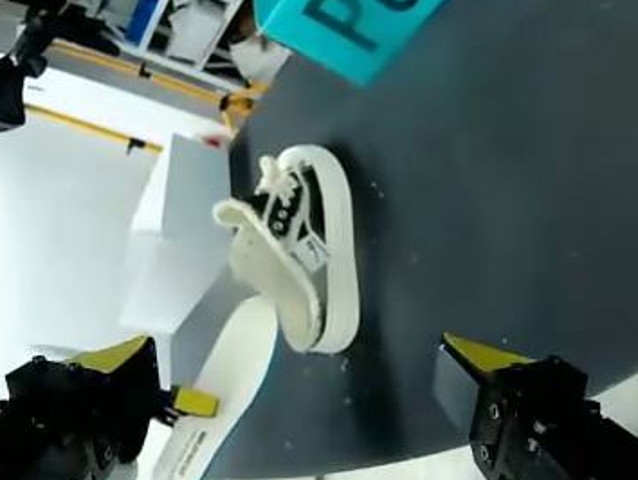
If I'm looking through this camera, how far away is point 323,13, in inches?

14.2 inches.

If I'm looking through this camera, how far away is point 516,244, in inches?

10.1 inches.

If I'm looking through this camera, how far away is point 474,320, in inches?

10.7 inches.

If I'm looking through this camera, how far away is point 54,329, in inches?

54.4 inches.

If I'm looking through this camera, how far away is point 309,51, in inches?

15.8 inches.

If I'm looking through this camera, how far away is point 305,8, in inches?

13.9 inches.

